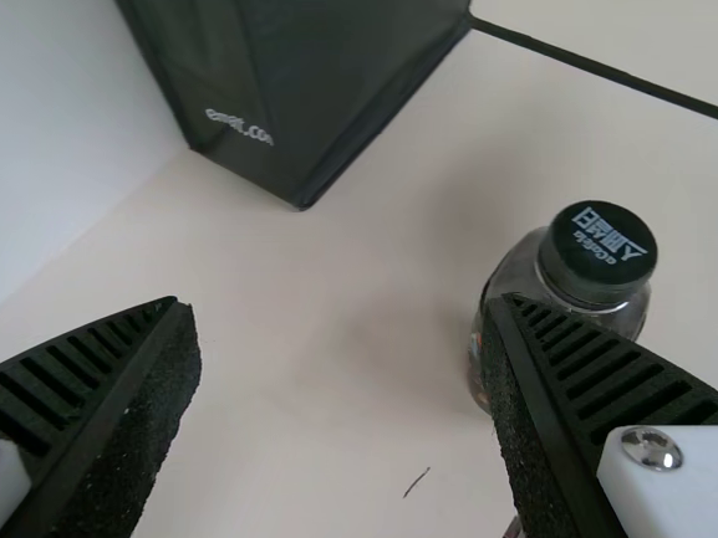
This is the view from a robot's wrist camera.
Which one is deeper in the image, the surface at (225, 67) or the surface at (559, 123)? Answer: the surface at (559, 123)
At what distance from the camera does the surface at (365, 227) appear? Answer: ~37.7 cm
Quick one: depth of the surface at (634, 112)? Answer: ~42.0 cm
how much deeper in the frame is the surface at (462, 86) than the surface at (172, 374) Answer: ~33.9 cm
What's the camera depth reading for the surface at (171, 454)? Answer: ~30.5 cm
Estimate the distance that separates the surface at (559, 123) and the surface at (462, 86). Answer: ~9.4 cm
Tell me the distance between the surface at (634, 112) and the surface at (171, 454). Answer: ~45.6 cm
